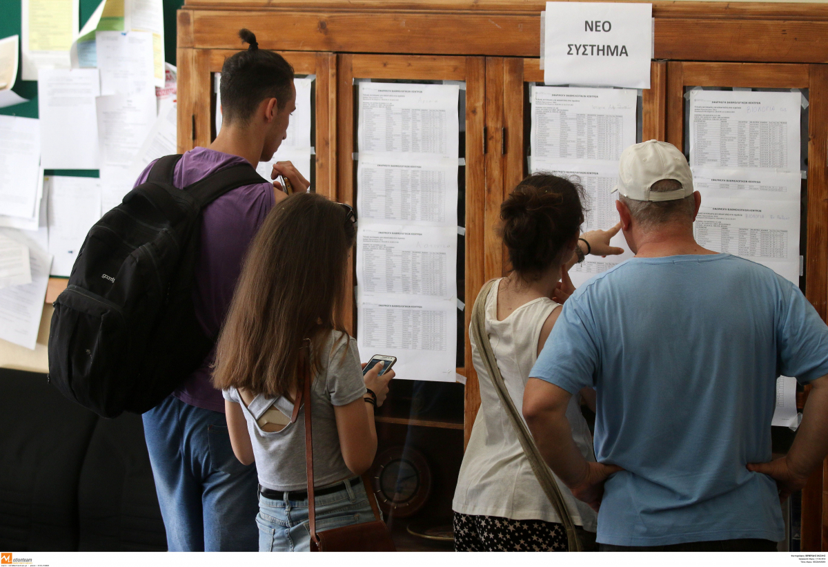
Input: Let's figure out how wide the black backpack is. I need it in feet. Digits only.
Output: 1.2
Input: Work out how far the brown leather crossbody bag is from the camera's viewpoint. I need it in feet. Digits only.
Output: 5.6
Input: Please compute the straight-line distance between the black backpack at [136, 297] and the baseball cap at [653, 170]. I need it in feet. Digits only.
Output: 3.8
Input: How far does the black backpack lie from the point of view of this shot? I need it in feet. Digits only.
Output: 6.0
Input: width of the baseball cap at [653, 170]? I need it in feet. Digits only.
Output: 0.5
